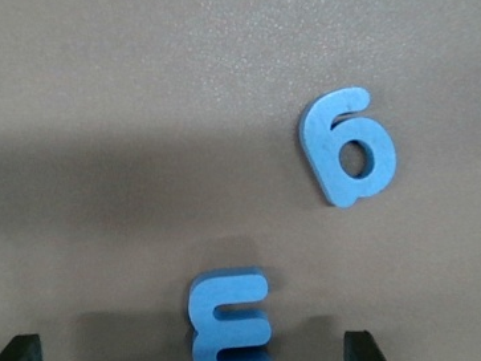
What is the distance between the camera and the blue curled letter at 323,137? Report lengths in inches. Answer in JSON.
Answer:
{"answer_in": 5.9}
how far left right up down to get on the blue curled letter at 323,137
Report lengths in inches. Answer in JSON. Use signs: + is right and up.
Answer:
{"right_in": 1.5, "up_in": 2.6}
